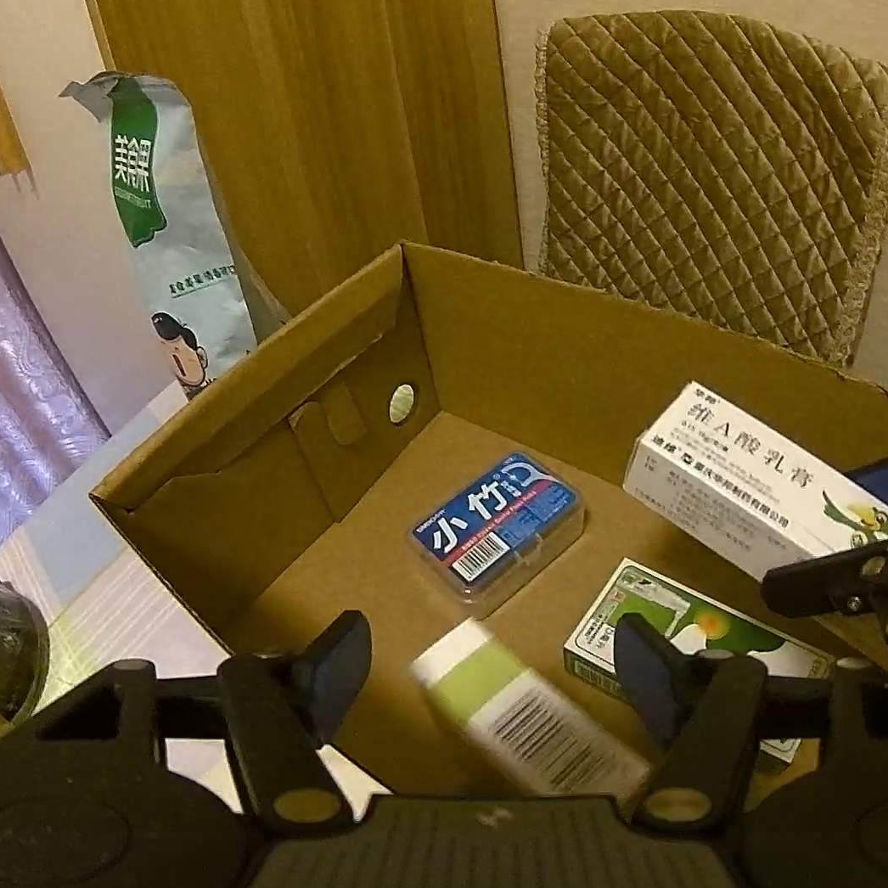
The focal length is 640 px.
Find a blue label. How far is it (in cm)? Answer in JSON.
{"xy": [498, 528], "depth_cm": 31.1}
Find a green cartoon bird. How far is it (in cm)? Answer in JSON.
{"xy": [873, 519], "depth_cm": 17.6}
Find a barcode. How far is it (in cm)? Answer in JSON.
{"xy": [535, 719], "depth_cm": 15.8}
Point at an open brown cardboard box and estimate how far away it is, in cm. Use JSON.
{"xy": [356, 337], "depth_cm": 31.8}
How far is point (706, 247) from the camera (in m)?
0.650
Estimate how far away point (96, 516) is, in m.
0.394
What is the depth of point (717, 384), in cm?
26.5
